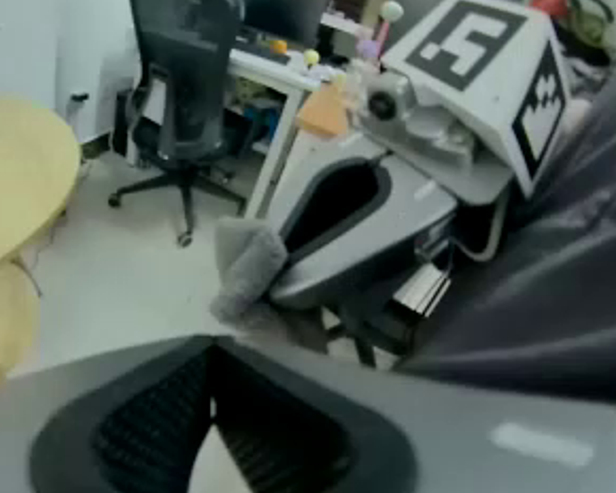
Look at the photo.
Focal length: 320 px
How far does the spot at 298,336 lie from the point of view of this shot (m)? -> 0.175 meters
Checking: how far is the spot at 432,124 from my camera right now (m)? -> 0.155 meters
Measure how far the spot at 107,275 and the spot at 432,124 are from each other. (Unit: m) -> 1.203 meters
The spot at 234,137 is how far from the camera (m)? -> 1.249 meters
